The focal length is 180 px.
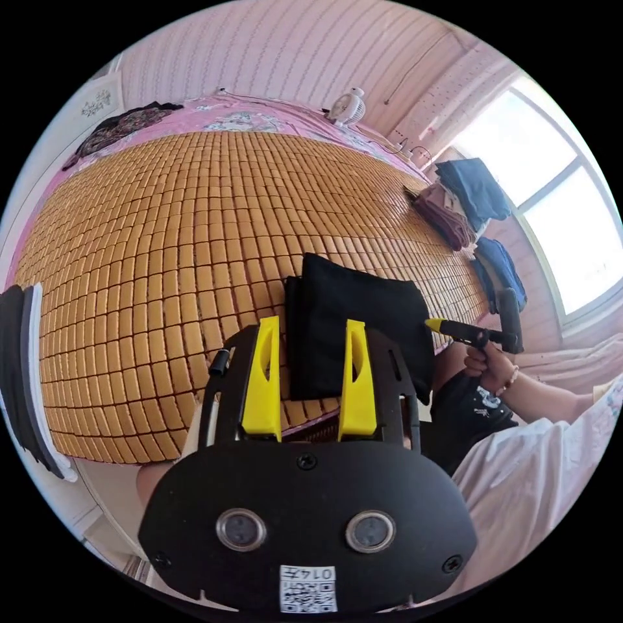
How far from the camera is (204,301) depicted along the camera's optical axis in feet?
0.679

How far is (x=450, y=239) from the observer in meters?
0.526

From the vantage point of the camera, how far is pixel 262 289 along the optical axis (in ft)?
0.798

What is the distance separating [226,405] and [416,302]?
0.367 metres

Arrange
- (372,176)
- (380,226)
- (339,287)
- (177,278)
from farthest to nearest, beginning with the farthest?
(372,176) > (380,226) > (339,287) > (177,278)

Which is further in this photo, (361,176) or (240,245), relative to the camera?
(361,176)

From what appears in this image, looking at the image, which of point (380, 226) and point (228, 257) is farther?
point (380, 226)

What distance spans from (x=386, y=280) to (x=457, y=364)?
0.966 ft

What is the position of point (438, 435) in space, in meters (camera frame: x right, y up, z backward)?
(0.255, -0.241, -0.274)

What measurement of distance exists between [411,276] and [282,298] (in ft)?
1.008

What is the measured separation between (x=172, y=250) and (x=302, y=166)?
15.98 inches

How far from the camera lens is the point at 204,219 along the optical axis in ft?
0.792

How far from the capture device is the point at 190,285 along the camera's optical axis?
205 millimetres

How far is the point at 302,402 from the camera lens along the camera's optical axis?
214 mm

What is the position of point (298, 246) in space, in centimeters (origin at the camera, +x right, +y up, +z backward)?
(-2.6, 11.9, -28.8)

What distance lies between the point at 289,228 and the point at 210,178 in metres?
0.218

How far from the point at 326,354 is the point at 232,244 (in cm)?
20.9

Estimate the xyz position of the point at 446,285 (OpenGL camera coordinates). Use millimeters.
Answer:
(389, 96, -445)

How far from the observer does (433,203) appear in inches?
18.71

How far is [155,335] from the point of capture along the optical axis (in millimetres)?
169

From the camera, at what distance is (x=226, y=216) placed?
258 millimetres

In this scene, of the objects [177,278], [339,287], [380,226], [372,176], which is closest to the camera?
[177,278]

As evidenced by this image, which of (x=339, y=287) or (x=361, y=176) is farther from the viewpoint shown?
(x=361, y=176)
